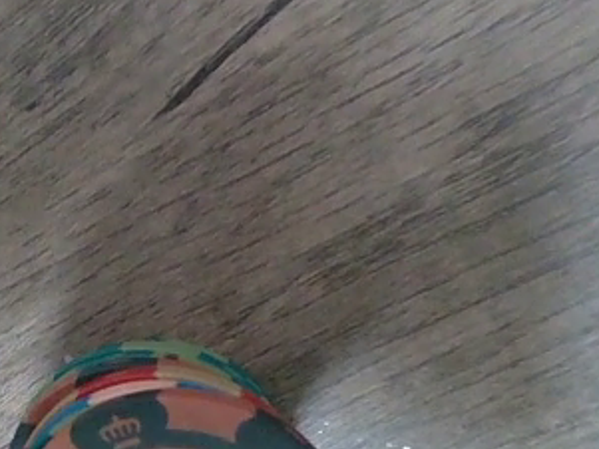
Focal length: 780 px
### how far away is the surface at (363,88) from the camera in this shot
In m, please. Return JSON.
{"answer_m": 0.109}

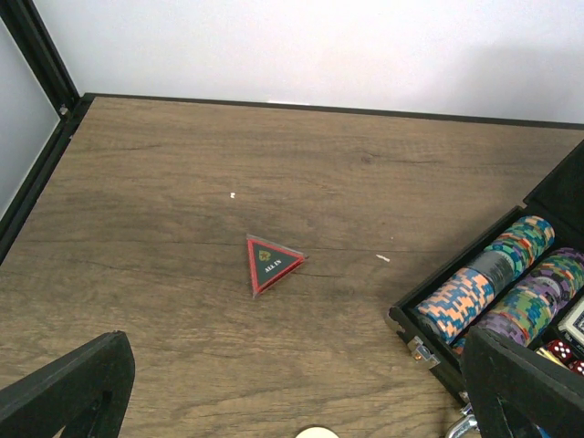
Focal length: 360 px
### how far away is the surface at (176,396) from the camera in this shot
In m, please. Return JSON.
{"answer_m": 0.290}

